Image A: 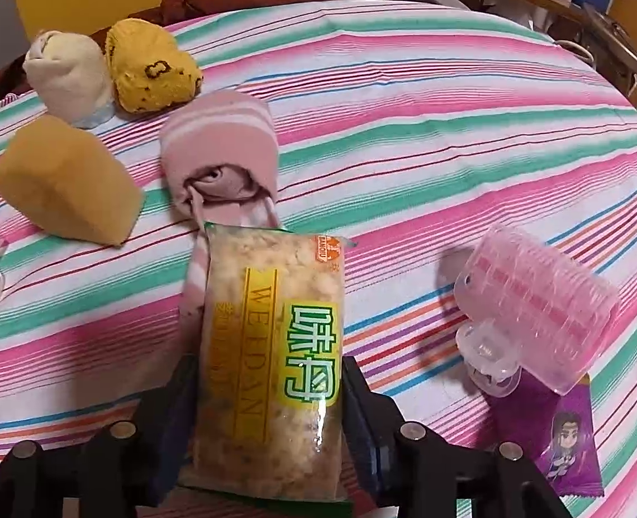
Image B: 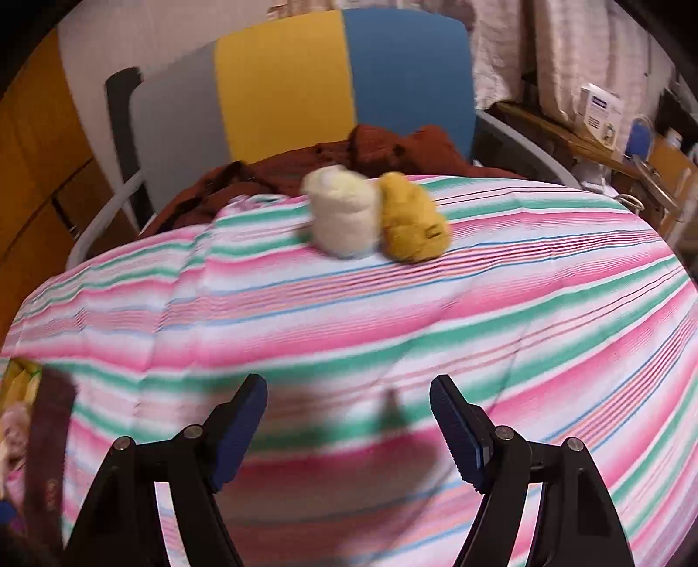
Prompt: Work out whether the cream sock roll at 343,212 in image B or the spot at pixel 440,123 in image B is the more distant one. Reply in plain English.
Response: Of the cream sock roll at 343,212 in image B and the spot at pixel 440,123 in image B, the one sitting further away is the spot at pixel 440,123 in image B.

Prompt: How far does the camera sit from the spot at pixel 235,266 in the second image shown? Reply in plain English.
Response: From the look of it, the spot at pixel 235,266 in the second image shown is 233 millimetres from the camera.

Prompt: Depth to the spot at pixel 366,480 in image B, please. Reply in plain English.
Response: The range from the camera to the spot at pixel 366,480 in image B is 126 millimetres.

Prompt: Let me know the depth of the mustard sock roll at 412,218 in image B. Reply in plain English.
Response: The mustard sock roll at 412,218 in image B appears at a camera distance of 193 millimetres.

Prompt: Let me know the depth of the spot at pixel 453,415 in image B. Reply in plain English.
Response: The estimated depth of the spot at pixel 453,415 in image B from the camera is 85 millimetres.

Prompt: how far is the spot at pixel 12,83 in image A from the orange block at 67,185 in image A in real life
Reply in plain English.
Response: Going straight from the orange block at 67,185 in image A to the spot at pixel 12,83 in image A covers 529 millimetres.

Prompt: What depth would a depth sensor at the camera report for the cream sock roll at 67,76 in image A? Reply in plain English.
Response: Looking through the camera, the cream sock roll at 67,76 in image A is about 148 millimetres away.

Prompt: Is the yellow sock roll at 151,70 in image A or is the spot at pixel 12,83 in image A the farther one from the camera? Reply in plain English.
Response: Comparing the spot at pixel 12,83 in image A and the yellow sock roll at 151,70 in image A, the more distant object is the spot at pixel 12,83 in image A.

